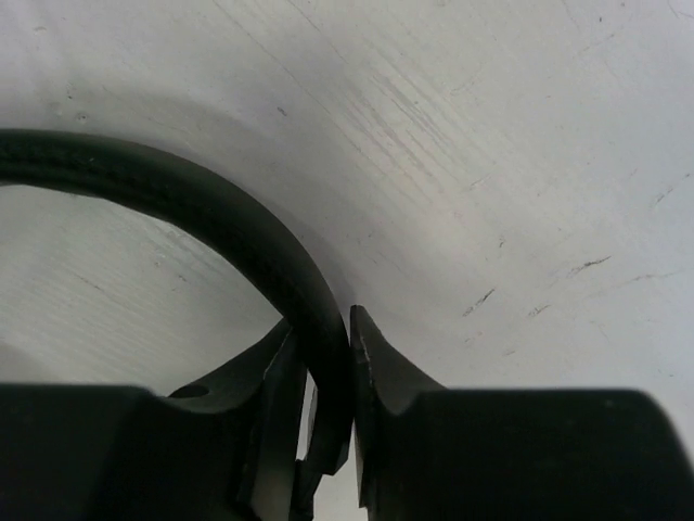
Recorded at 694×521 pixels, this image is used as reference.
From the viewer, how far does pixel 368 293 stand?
153mm

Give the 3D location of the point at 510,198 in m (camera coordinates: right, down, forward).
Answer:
(0.055, -0.023, 0.143)

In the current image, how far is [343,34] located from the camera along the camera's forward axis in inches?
4.65

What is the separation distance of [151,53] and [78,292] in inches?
3.21

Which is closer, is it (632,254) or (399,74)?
(399,74)

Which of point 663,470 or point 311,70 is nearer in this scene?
point 663,470

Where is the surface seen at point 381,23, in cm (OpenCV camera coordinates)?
(0.9, -6.8, 11.8)

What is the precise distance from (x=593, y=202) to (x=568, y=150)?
2.2 centimetres

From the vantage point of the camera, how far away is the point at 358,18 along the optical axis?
0.12 metres

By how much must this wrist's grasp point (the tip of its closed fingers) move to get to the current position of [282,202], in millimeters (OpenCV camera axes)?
(-15, -37, -13)

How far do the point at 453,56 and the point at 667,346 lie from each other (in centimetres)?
15.2

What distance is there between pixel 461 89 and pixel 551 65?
0.03m

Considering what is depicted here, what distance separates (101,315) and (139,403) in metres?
0.13

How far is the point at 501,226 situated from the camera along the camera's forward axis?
0.483 ft

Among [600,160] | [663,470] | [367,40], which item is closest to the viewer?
[663,470]

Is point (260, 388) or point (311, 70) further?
point (311, 70)

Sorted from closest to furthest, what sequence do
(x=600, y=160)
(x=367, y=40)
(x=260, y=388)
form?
(x=260, y=388), (x=367, y=40), (x=600, y=160)

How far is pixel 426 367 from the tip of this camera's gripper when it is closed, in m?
0.05

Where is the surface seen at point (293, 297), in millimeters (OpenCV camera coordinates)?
(-14, 8, 107)

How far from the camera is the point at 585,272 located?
0.520 ft

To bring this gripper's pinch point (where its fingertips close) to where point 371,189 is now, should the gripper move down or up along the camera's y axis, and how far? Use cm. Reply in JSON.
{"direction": "up", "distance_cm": 4.2}

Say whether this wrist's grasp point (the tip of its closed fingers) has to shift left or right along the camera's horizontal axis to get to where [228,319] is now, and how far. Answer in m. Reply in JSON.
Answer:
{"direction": "left", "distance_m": 0.036}

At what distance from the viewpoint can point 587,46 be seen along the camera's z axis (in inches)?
4.94

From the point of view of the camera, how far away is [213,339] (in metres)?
0.15

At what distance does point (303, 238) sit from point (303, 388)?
0.05 m

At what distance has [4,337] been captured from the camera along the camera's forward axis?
0.482ft

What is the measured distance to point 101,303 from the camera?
14.5 centimetres
